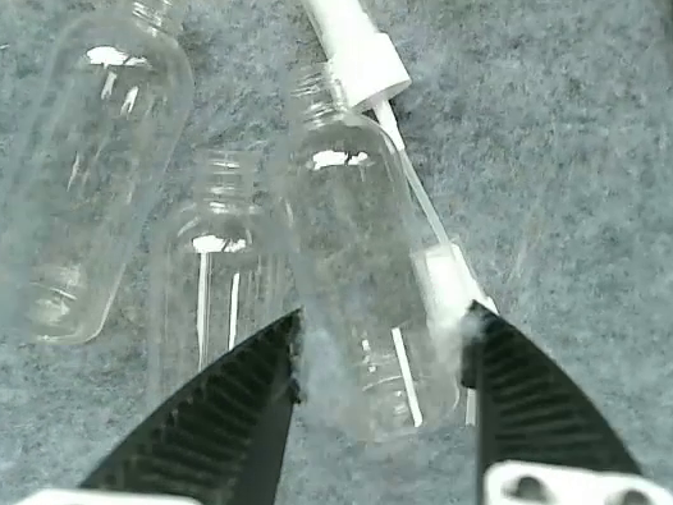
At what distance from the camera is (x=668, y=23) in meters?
0.19

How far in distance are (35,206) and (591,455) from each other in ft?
0.62

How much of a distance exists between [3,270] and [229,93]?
0.10m

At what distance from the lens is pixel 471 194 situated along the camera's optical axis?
20.2 centimetres

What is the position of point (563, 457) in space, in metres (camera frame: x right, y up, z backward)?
(0.033, -0.030, -0.085)

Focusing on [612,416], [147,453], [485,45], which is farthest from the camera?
[612,416]

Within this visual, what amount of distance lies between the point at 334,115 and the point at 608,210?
102 mm

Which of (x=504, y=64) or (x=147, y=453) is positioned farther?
(x=504, y=64)

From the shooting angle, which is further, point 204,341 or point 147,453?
point 204,341

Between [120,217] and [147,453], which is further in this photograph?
[120,217]

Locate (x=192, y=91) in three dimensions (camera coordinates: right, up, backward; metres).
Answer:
(-0.049, 0.055, -0.196)

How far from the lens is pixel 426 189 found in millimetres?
202

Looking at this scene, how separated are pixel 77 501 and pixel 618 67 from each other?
20.1cm

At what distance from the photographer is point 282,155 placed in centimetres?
19.9

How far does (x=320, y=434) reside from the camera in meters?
0.22

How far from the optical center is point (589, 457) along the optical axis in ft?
0.28

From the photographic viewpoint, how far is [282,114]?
0.647 feet

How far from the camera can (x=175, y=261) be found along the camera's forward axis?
0.672 feet

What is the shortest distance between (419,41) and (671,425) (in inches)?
6.64

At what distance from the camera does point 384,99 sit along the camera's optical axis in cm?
18.2

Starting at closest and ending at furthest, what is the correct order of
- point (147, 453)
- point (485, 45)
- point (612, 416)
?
point (147, 453)
point (485, 45)
point (612, 416)

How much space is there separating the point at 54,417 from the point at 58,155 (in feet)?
0.31

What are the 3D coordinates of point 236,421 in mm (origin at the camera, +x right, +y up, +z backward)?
(-17, -29, -98)
